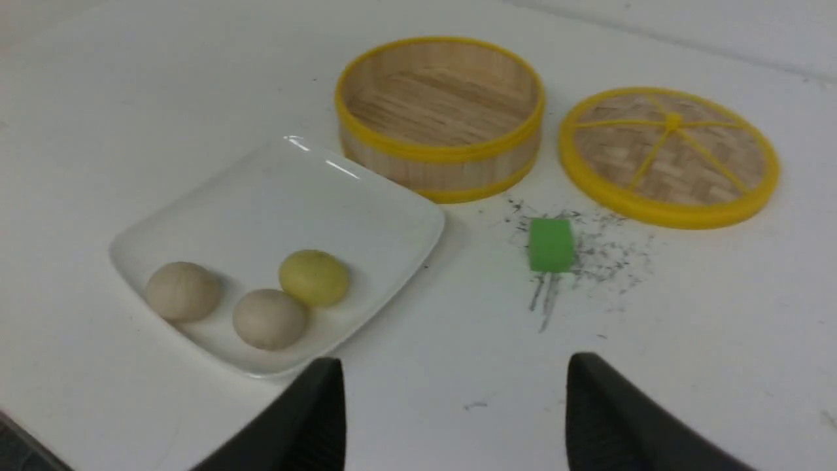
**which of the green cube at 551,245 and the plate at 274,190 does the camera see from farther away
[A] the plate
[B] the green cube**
[A] the plate

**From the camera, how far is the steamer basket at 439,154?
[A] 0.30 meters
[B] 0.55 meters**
[B] 0.55 meters

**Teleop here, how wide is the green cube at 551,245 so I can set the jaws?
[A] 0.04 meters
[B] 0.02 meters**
[A] 0.04 meters

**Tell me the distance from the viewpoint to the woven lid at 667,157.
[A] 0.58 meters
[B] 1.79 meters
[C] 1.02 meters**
[A] 0.58 meters

